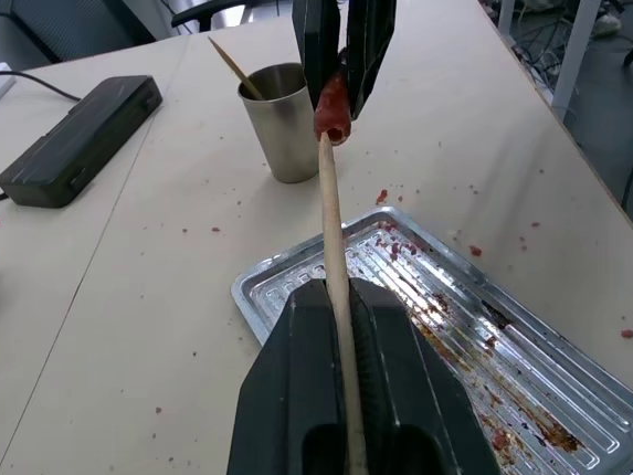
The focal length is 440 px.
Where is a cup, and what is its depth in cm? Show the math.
Pixel: (282, 118)
Opposite edges: (267, 68), (296, 181)
Size in the image = √((296 - 267)² + (181 - 68)²) = 117 px
Actual size ≈ 9.4 cm
Depth = focal length · actual size / size in the image = 440 · 9.4 / 117 = 35.4 cm
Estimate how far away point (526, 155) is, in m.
0.350
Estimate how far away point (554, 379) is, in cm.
21.8
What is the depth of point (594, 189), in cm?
31.1
